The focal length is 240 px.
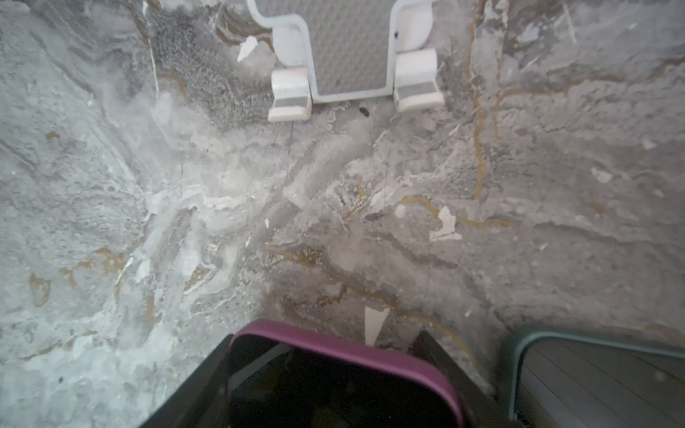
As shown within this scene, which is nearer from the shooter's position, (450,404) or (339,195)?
(450,404)

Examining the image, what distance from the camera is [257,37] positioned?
4.51 inches

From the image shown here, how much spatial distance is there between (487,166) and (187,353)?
0.152 meters

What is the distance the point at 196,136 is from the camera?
0.381ft

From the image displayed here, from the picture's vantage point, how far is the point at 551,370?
0.083 m

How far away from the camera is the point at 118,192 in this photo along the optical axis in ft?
0.395

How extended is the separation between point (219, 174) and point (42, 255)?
106 mm

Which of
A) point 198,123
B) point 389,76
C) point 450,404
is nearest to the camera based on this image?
point 450,404

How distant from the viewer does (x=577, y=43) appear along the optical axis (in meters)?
0.095

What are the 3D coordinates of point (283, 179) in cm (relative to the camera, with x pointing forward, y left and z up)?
(10.9, 1.9, 1.3)

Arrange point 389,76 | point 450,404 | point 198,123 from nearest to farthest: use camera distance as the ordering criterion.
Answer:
point 450,404, point 389,76, point 198,123

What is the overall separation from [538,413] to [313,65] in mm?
144

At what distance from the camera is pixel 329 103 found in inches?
4.25

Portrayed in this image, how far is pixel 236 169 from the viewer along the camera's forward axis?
4.43 inches

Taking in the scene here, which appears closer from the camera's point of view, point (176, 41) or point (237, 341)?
point (237, 341)

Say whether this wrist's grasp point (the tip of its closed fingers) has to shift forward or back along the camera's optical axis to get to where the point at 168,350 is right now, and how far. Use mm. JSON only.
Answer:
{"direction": "forward", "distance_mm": 18}

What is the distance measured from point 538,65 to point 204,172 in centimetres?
15.0

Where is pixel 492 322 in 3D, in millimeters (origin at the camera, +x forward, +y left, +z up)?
(94, -66, -42)

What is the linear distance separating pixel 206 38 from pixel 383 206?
11.5cm

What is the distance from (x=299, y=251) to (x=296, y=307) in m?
0.023

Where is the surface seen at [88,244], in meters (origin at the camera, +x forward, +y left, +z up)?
(0.121, 0.120, -0.016)

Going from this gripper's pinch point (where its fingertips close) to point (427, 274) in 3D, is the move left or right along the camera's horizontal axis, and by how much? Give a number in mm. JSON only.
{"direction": "right", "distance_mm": 43}

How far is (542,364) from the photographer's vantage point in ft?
0.275

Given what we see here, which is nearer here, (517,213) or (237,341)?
(237,341)

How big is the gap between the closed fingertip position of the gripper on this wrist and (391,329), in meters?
0.029

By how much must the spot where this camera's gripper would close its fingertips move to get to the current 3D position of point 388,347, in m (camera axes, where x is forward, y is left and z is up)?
(0.005, -0.027, -0.003)

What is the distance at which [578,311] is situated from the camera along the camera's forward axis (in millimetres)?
91
